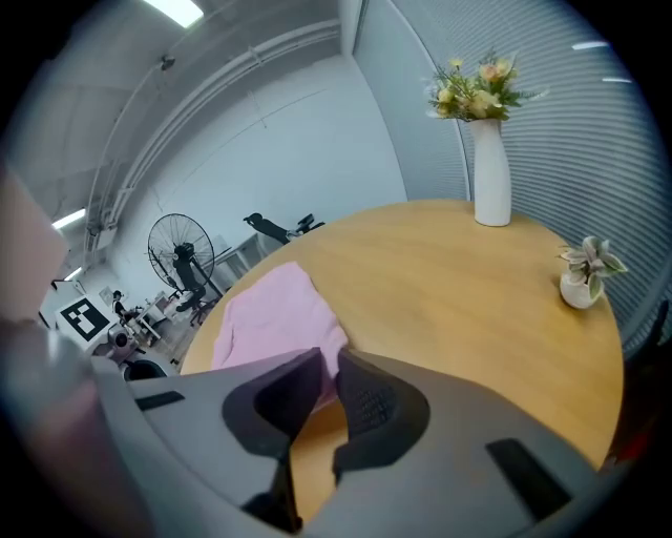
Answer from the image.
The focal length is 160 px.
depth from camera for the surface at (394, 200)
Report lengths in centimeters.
193.6
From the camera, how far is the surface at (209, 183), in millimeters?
1871
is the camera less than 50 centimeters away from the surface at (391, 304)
Yes.
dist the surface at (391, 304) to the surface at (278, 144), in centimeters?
237.8
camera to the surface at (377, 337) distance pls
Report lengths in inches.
7.5
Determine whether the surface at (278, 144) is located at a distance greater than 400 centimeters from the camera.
No.
